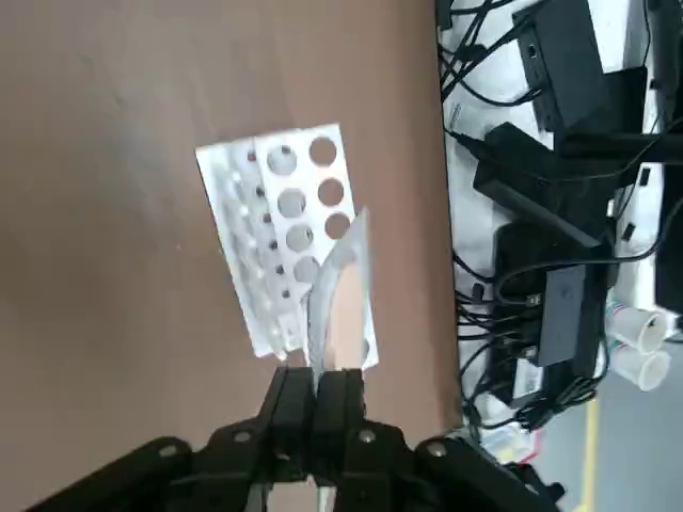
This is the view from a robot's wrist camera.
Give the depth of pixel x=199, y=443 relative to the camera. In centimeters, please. About 44.1cm.
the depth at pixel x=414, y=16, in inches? About 16.5in.
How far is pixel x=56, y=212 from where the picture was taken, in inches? About 13.2in.
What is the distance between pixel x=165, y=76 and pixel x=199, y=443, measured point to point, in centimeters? About 36.4cm.
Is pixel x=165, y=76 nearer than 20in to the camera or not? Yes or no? Yes.
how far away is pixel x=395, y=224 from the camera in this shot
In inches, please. About 18.7in.
